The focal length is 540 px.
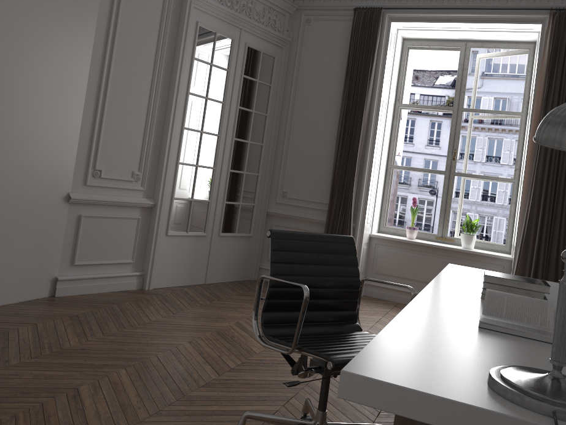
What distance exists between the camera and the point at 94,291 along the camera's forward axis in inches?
181

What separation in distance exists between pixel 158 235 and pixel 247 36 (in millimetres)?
2243

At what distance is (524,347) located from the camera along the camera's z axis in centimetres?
164

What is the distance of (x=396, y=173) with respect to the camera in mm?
9122

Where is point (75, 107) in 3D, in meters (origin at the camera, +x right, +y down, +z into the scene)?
(-1.63, -0.82, 4.18)

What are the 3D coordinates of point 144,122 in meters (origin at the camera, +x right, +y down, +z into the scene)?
(-1.23, -0.79, 4.74)

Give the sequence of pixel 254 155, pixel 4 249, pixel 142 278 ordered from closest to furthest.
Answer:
pixel 4 249 < pixel 142 278 < pixel 254 155

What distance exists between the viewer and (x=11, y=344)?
319cm

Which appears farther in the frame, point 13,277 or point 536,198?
point 536,198

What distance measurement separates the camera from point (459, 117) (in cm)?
609

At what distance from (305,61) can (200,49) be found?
148cm

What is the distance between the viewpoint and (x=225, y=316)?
14.6 feet

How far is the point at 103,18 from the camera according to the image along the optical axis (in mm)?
4268

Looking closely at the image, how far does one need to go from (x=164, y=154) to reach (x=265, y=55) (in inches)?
67.9

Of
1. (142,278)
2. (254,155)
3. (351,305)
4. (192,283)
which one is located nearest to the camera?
(351,305)

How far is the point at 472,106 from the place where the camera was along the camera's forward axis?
21.3 feet

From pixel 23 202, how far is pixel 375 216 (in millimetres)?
3713

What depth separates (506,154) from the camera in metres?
8.58

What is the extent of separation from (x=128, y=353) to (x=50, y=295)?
1.35 metres

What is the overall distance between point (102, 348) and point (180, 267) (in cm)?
198

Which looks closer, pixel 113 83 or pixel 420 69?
pixel 113 83

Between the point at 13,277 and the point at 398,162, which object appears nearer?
the point at 13,277

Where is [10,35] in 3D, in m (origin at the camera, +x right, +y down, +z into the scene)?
(-1.83, -1.18, 3.53)
